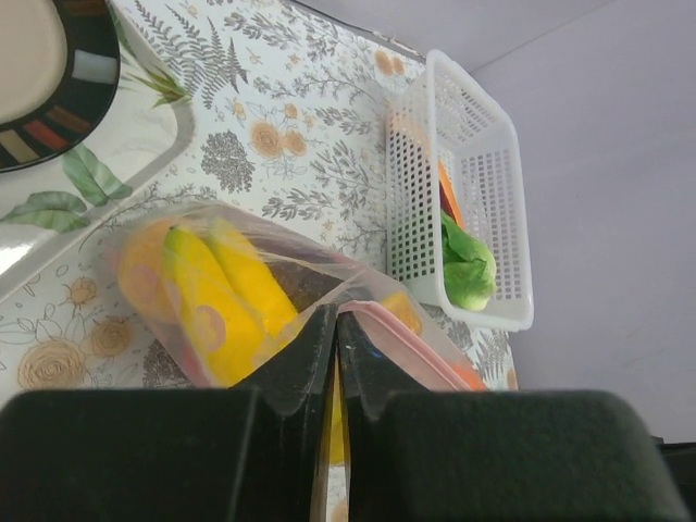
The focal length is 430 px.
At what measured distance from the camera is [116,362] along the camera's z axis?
316 mm

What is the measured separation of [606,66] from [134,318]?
80.1 centimetres

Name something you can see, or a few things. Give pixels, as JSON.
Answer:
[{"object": "banana", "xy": [228, 295]}]

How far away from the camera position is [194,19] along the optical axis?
412mm

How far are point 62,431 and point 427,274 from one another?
46.7cm

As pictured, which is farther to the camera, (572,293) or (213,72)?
(572,293)

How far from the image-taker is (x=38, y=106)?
0.935 ft

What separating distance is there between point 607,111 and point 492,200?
0.820ft

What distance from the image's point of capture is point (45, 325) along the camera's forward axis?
0.29m

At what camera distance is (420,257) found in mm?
498

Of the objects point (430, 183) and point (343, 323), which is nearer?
point (343, 323)

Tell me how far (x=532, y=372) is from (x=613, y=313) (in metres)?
0.19

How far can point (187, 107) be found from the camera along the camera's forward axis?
0.38 metres

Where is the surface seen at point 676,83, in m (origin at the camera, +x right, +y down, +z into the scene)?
(0.515, -0.278, 0.644)

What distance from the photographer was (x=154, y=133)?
36.1 cm

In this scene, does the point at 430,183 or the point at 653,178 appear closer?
the point at 430,183

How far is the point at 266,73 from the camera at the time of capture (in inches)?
18.48

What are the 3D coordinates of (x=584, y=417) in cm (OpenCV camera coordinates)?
(1.8, 1.1, 3.1)
